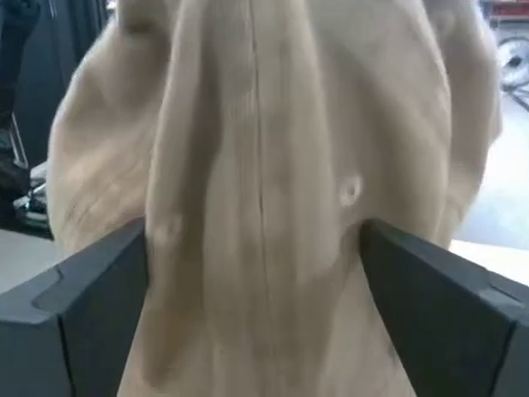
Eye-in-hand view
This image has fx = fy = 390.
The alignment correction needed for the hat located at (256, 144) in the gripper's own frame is 0.002 m to the left and 0.030 m up.
